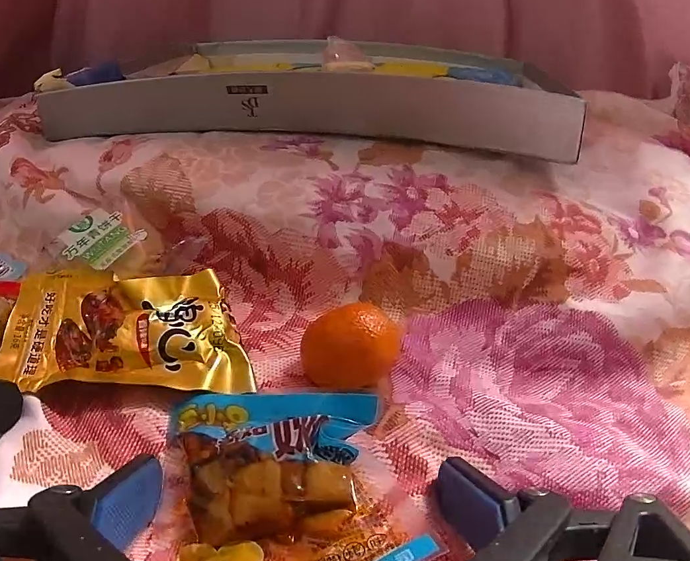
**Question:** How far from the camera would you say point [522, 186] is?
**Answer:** Roughly 241 mm from the viewpoint.

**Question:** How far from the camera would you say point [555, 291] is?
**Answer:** Roughly 209 mm from the viewpoint.

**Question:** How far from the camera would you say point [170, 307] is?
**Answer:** Roughly 185 mm from the viewpoint.

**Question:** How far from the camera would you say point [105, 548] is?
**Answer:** Roughly 62 mm from the viewpoint.

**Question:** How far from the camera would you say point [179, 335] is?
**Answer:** Roughly 176 mm from the viewpoint.

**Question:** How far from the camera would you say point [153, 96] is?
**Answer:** Roughly 267 mm from the viewpoint.

